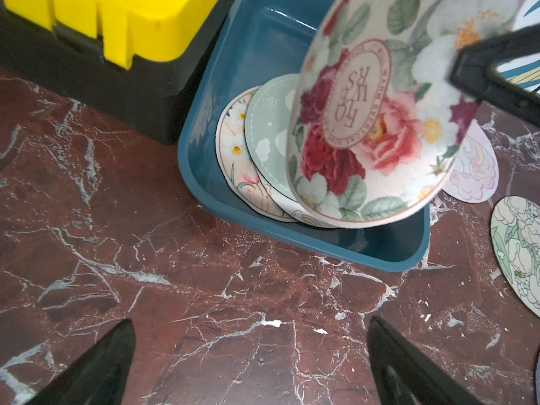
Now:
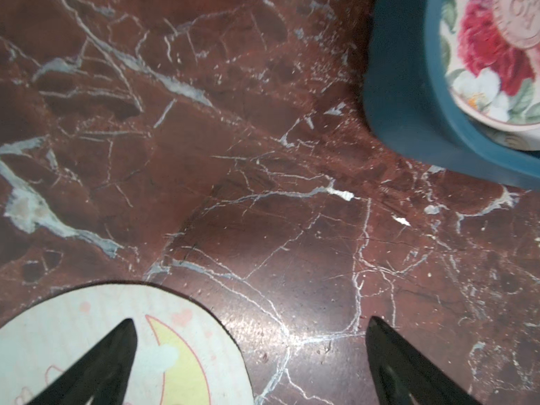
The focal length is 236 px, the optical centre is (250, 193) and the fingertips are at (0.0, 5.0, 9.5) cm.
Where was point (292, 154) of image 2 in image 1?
[231, 303]
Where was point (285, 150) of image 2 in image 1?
[225, 301]
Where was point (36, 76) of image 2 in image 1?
[41, 297]
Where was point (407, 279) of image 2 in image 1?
[337, 379]
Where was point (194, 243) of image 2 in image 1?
[164, 398]
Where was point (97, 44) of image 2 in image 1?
[86, 263]
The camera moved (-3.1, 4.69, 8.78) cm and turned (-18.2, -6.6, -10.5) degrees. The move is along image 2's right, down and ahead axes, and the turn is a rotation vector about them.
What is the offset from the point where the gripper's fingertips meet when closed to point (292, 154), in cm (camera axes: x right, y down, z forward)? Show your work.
In image 1: (231, 303)
Lens distortion: small, but non-square pixels can throw off triangulation
Depth ≈ 16.3 cm
Right of the camera ≈ 2.9 cm
Down from the camera ≈ -2.5 cm
From the fingertips = (right, down, depth) - fingertips = (2.9, -2.5, 16.3) - (0.0, 5.0, 9.5) = (2.9, -7.5, 6.8) cm
Would closing now pinch that exact spot? no
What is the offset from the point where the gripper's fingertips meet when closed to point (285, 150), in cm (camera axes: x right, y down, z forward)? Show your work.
In image 1: (225, 301)
Lens distortion: small, but non-square pixels can throw off triangulation
Depth ≈ 16.2 cm
Right of the camera ≈ 2.4 cm
Down from the camera ≈ -2.8 cm
From the fingertips = (right, down, depth) - fingertips = (2.4, -2.8, 16.2) - (0.0, 5.0, 9.5) = (2.4, -7.8, 6.7) cm
Would closing now pinch that exact spot? no
